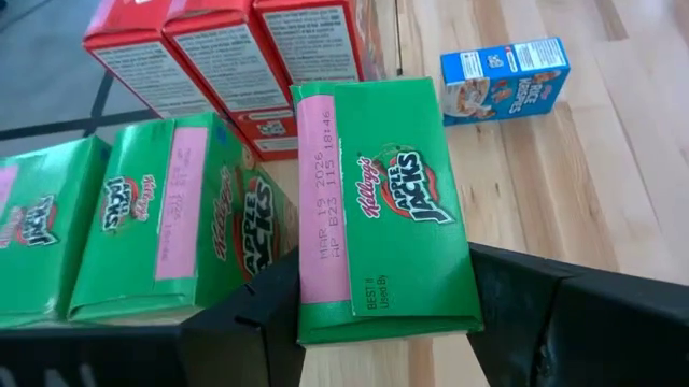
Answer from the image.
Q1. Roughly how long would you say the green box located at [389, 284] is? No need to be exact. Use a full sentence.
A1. At full length, the green box located at [389, 284] measures close to 7 cm.

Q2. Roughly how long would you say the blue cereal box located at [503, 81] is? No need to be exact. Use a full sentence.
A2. At full length, the blue cereal box located at [503, 81] measures close to 12 cm.

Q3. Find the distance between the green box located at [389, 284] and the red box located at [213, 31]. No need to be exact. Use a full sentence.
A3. From the green box located at [389, 284] to the red box located at [213, 31] it is 15 cm.

